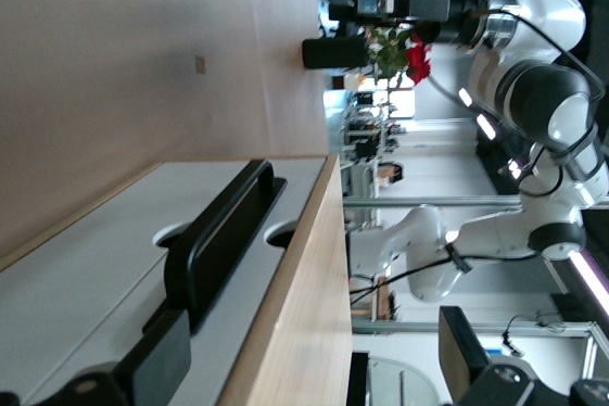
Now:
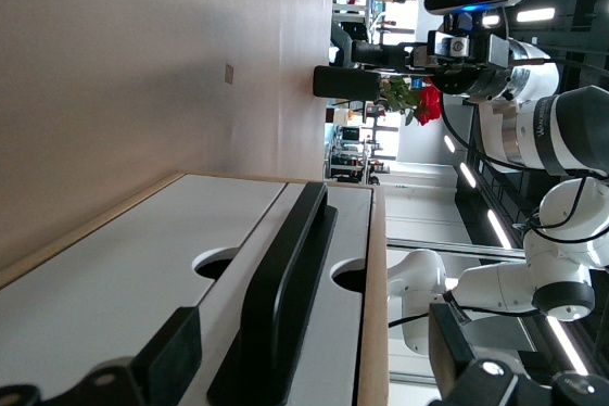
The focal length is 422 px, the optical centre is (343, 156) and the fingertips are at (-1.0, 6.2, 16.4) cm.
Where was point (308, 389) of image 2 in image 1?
[220, 320]
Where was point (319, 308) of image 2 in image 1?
[246, 264]
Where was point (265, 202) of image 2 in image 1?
[226, 180]
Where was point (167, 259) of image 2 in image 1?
[133, 238]
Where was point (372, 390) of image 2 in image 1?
[267, 317]
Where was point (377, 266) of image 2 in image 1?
[305, 225]
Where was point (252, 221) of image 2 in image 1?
[209, 199]
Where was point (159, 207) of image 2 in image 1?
[134, 195]
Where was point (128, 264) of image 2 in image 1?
[101, 244]
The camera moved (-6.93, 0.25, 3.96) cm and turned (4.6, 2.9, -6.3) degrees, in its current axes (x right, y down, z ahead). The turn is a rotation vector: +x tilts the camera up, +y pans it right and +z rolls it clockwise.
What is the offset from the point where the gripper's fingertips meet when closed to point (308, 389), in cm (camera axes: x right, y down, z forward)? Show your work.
In image 1: (220, 320)
Lens distortion: small
Without the rotation = (220, 320) rotated by (-4.6, -2.9, 6.3) degrees = (172, 347)
Parallax in x = 172 - 308 = -136 px
Pixels from centre = 172 - 343 = -171 px
Depth = (focal length × move right - pixels from centre × move ahead) / parallax = (422 × (-6.93) - (-171) × 3.96) / (-136) = (-2924.46 - (-677.16)) / (-136) = -2247.3 / (-136) = 16.5 cm
Right of the camera = (x - centre x) × depth / focal length = (308 - 343) × 16.5 / 422 = -1.4 cm
Down from the camera = (y - centre y) × depth / focal length = (389 - 156) × 16.5 / 422 = 9.1 cm
Offset = (right, down, depth) - fingertips = (-1.4, 9.1, 16.5) - (-1.0, 6.2, 16.4) = (-0.4, 2.9, 0.1) cm
Is that point where the fingertips would close? no
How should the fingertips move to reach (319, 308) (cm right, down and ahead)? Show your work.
In image 1: (246, 264)
Lens distortion: small
Without the rotation = (246, 264) rotated by (-4.6, -2.9, 6.3) degrees = (207, 290)
Parallax in x = 207 - 319 = -112 px
Pixels from centre = 207 - 343 = -136 px
Depth = (focal length × move right - pixels from centre × move ahead) / parallax = (422 × (-6.93) - (-136) × 3.96) / (-112) = (-2924.46 - (-538.56)) / (-112) = -2385.9 / (-112) = 21.3 cm
Right of the camera = (x - centre x) × depth / focal length = (319 - 343) × 21.3 / 422 = -1.2 cm
Down from the camera = (y - centre y) × depth / focal length = (308 - 156) × 21.3 / 422 = 7.7 cm
Offset = (right, down, depth) - fingertips = (-1.2, 7.7, 21.3) - (-1.0, 6.2, 16.4) = (-0.2, 1.5, 4.9) cm
Is that point where the fingertips would close? no
